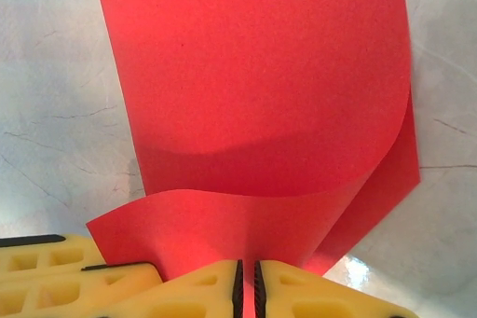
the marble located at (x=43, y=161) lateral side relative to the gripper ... left
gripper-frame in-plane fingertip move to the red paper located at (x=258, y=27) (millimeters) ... right by 3, up by 56
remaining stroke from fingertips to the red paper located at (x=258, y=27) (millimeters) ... 33
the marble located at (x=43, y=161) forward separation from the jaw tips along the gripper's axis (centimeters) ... 8.1
